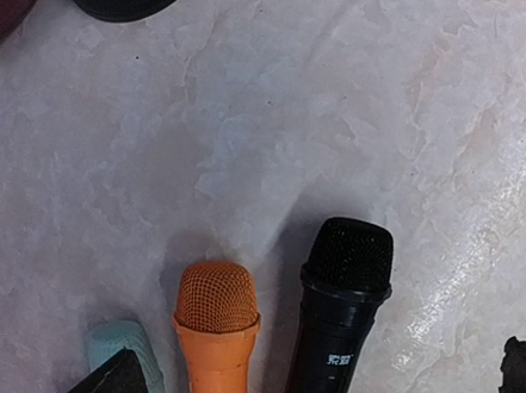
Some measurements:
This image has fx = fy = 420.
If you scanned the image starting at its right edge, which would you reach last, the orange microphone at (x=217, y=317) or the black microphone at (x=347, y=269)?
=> the orange microphone
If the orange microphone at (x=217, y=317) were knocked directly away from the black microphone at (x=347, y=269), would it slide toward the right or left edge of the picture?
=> left
